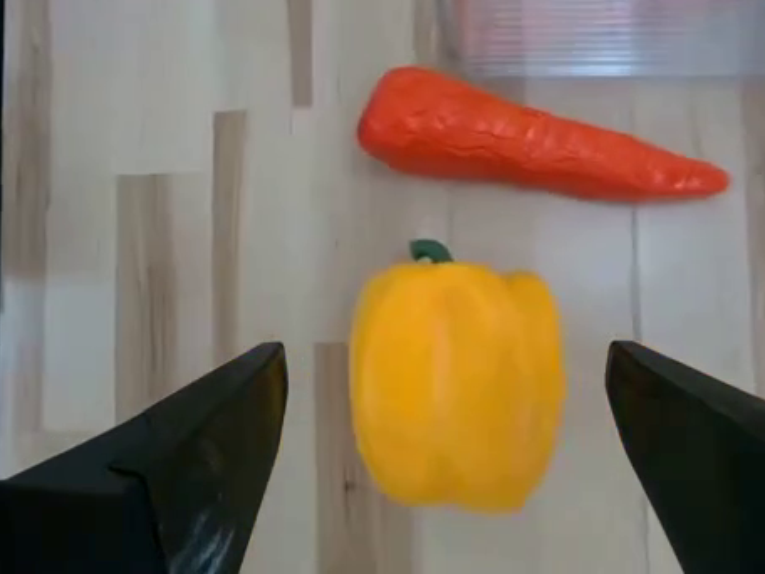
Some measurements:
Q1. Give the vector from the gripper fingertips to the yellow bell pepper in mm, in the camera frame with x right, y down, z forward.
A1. 5, 12, 45

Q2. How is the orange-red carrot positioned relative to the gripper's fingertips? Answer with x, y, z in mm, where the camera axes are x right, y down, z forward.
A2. 40, -70, 93

